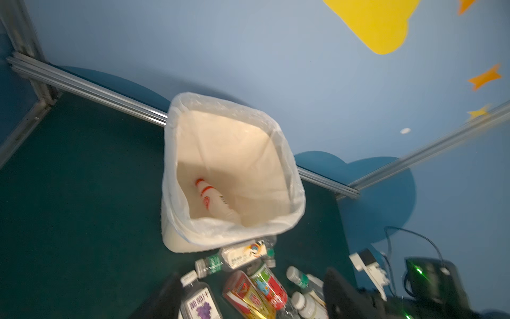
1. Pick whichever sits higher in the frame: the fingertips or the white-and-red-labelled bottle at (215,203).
The white-and-red-labelled bottle at (215,203).
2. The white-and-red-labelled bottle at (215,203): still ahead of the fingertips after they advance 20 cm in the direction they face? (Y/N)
Y.
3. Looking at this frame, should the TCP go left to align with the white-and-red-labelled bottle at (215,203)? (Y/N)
Y.
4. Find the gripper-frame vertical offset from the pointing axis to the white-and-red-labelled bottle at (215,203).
19.2 cm down.
